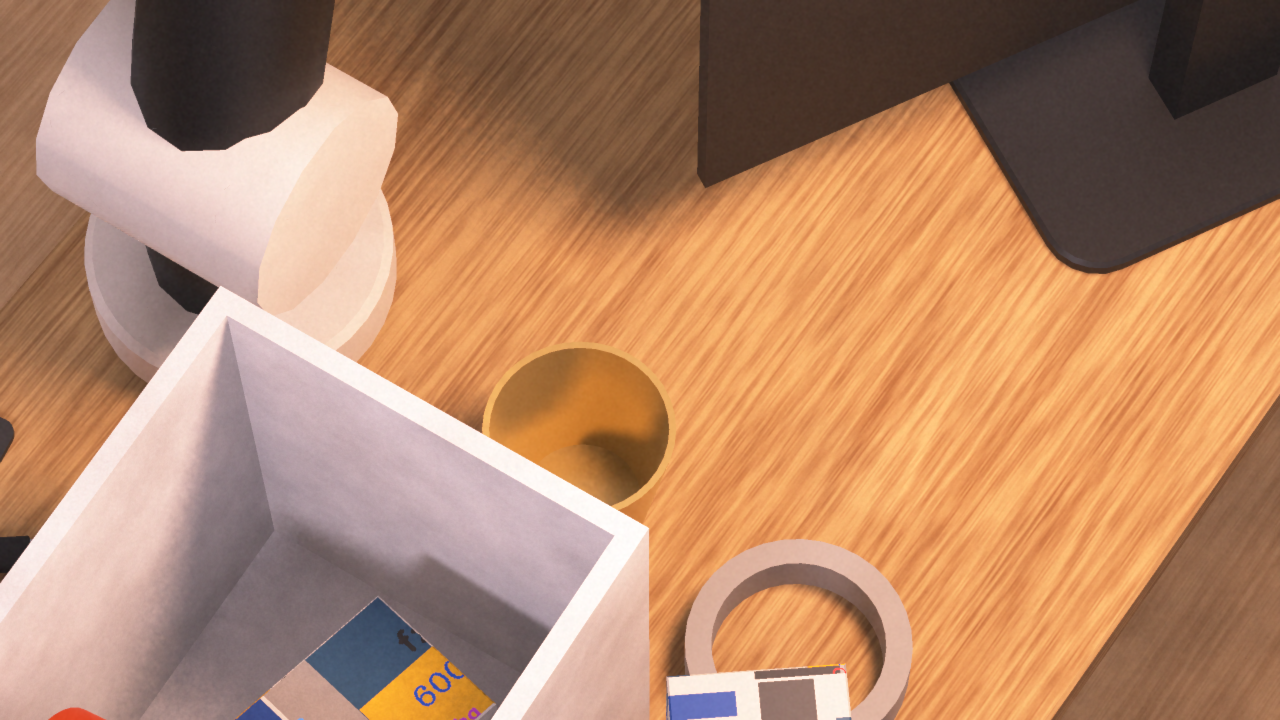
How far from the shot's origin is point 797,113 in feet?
5.644

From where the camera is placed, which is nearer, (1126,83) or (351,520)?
(351,520)

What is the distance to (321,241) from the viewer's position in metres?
1.710

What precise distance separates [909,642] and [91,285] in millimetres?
402

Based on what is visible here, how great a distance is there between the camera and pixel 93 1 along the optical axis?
295.9 cm

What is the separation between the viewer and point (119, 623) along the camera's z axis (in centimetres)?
163.9

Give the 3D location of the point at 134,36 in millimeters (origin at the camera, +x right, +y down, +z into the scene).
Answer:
(-210, -134, 1646)

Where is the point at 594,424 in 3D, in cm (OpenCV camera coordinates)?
(-2.0, 2.9, 176.7)

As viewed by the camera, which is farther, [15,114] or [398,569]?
[15,114]

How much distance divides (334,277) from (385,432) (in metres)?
0.219

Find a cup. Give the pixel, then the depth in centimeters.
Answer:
(588,421), 176.6 centimeters

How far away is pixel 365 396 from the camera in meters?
1.557

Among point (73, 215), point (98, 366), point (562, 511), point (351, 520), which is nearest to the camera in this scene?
point (562, 511)

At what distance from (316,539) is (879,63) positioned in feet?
1.059

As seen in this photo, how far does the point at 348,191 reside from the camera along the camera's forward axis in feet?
5.605

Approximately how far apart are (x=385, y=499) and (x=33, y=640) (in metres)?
0.168

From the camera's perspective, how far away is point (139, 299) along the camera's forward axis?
5.837ft

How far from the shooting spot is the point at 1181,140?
1.841 metres
